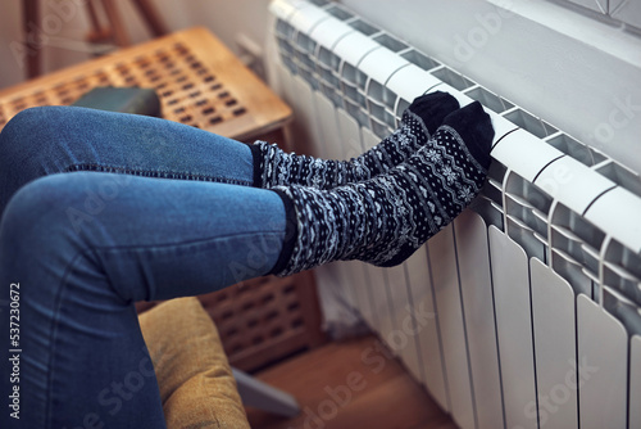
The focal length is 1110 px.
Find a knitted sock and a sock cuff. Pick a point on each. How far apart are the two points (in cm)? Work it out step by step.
Knitted sock: at (390, 202), depth ≈ 145.5 cm
Sock cuff: at (287, 234), depth ≈ 139.1 cm
Offset across the image ≈ 13.9 cm
Depth offset = 145.5 − 139.1 = 6.4 cm
Distance = √(offset across the image² + depth offset²) = √(13.9² + 6.4²) = 15.3 cm
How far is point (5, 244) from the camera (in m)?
1.348
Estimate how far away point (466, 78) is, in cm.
156.0
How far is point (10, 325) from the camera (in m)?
1.390
